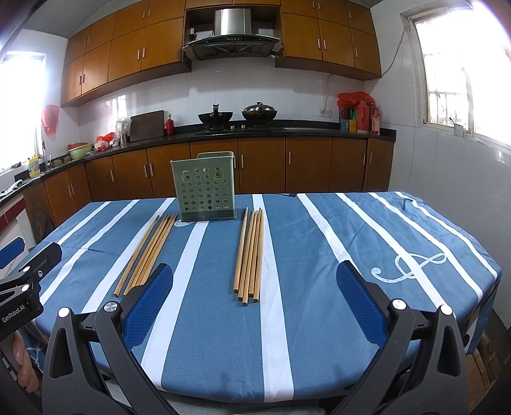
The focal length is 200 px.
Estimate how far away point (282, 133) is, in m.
1.427
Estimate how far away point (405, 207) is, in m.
0.464
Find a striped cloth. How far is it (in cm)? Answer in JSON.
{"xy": [300, 343], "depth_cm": 16.7}
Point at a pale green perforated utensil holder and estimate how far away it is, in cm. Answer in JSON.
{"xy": [204, 179], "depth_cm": 38.8}
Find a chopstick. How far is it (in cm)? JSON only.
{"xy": [148, 232], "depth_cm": 37.3}
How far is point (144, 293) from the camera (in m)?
0.075
